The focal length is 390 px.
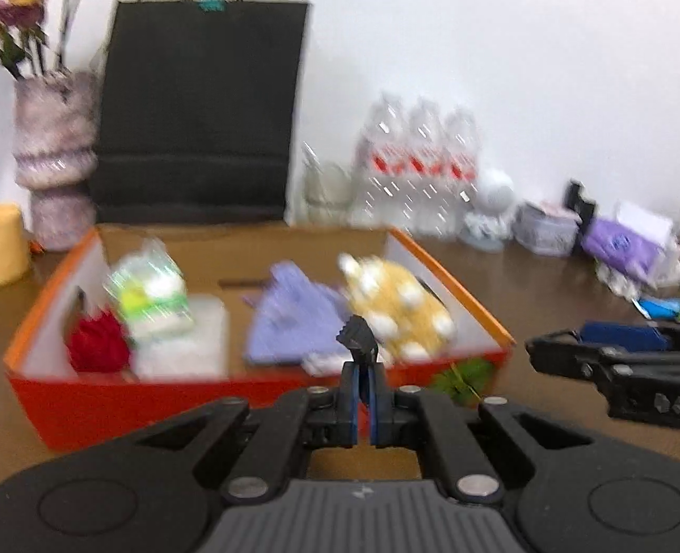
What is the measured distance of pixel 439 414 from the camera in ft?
0.28

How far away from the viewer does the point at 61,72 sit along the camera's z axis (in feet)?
1.14

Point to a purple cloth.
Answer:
(293, 318)

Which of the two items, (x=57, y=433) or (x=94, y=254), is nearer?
(x=57, y=433)

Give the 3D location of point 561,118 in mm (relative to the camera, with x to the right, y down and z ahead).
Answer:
(427, -311, 637)

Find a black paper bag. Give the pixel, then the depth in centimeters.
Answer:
(198, 112), 42.3 centimeters

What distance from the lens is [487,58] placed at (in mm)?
562

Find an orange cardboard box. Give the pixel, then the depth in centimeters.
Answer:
(261, 389), 20.6 centimeters

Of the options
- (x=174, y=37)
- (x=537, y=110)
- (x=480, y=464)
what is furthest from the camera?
(x=537, y=110)

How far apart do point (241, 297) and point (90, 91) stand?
348 mm

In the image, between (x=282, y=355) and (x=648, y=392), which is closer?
(x=648, y=392)

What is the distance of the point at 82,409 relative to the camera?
18.2 centimetres

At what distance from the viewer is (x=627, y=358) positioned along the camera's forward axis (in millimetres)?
132

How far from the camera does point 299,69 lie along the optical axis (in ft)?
1.37

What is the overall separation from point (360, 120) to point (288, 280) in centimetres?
33.0

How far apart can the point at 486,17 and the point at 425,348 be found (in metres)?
0.57

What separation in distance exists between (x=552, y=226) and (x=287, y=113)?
513 millimetres

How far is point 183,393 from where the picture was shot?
193mm

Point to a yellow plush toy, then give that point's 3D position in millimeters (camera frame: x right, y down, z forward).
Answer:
[403,302], at (46, 19, 280)

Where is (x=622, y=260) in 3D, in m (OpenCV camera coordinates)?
(0.458, -0.027, 0.521)

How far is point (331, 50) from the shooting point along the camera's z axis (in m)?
0.52
